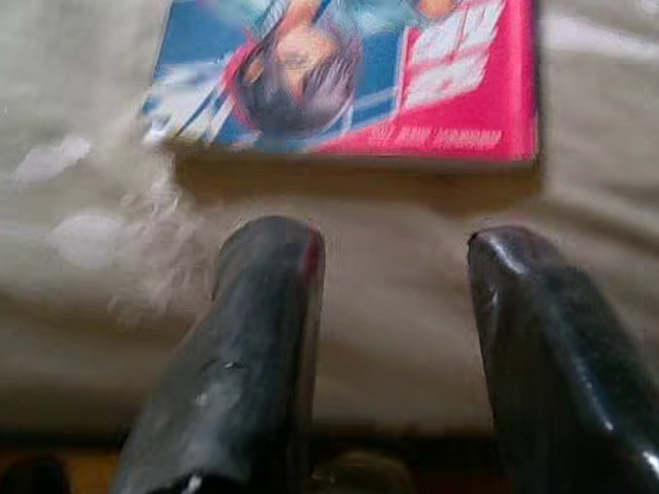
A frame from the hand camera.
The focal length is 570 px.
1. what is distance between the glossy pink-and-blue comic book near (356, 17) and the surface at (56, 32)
roughly 13.8cm
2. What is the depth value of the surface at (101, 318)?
roughly 23.7cm
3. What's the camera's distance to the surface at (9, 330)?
roughly 24.6cm
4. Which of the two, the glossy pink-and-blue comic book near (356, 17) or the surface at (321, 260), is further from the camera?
the glossy pink-and-blue comic book near (356, 17)
